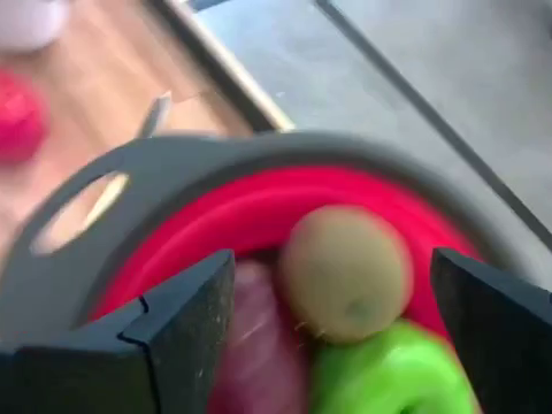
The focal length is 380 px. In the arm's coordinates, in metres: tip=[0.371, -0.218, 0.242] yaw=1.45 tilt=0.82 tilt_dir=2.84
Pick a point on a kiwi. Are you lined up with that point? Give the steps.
Kiwi: at (345, 273)
Going straight down, the gripper lands at: (315, 293)
Gap right in the image ≈ 0.010 m
Gap up in the image ≈ 0.007 m
Image right, in the arm's axes = (cos(yaw), sin(yaw)) = (cos(1.45), sin(1.45)) = (0.121, 0.993)
Image up, in the arm's axes = (-sin(yaw), cos(yaw)) = (-0.993, 0.121)
Move = gap right × image right + gap up × image up = 0.010 × (0.121, 0.993) + 0.007 × (-0.993, 0.121) = (-0.006, 0.011) m
New position = tip + move = (0.371, -0.218) + (-0.006, 0.011) = (0.365, -0.207) m
Distance to move = √((-0.006)² + 0.011²) = 0.013 m
Lined up (within 0.02 m)? 0.013 < 0.02, so yes
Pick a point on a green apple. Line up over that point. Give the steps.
Green apple: at (395, 374)
Going straight down, the gripper lands at: (315, 293)
Gap right in the image ≈ 0.033 m
Gap up in the image ≈ -0.027 m
Image right, in the arm's axes = (cos(yaw), sin(yaw)) = (cos(1.45), sin(1.45)) = (0.121, 0.993)
Image up, in the arm's axes = (-sin(yaw), cos(yaw)) = (-0.993, 0.121)
Move = gap right × image right + gap up × image up = 0.033 × (0.121, 0.993) + (-0.027) × (-0.993, 0.121) = (0.031, 0.030) m
New position = tip + move = (0.371, -0.218) + (0.031, 0.030) = (0.402, -0.188) m
Distance to move = √(0.031² + 0.030²) = 0.043 m
Lined up before the move (within 0.02 m)? 0.043 ≥ 0.02, so no
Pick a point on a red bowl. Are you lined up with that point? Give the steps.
Red bowl: at (228, 219)
Going straight down, the gripper lands at: (315, 293)
Gap right in the image ≈ -0.035 m
Gap up in the image ≈ 0.034 m
Image right, in the arm's axes = (cos(yaw), sin(yaw)) = (cos(1.45), sin(1.45)) = (0.121, 0.993)
Image up, in the arm's axes = (-sin(yaw), cos(yaw)) = (-0.993, 0.121)
Move = gap right × image right + gap up × image up = -0.035 × (0.121, 0.993) + 0.034 × (-0.993, 0.121) = (-0.038, -0.031) m
New position = tip + move = (0.371, -0.218) + (-0.038, -0.031) = (0.333, -0.249) m
Distance to move = √((-0.038)² + (-0.031)²) = 0.049 m
Lined up (within 0.02 m)? 0.049 ≥ 0.02, so no
